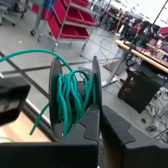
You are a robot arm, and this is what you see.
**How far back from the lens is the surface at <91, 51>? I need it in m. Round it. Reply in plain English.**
Somewhere near 4.0 meters.

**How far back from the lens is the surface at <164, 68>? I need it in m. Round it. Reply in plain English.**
Somewhere near 1.8 meters.

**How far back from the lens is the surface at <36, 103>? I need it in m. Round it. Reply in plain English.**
Somewhere near 1.6 meters.

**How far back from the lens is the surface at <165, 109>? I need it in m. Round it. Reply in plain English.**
Somewhere near 2.3 meters.

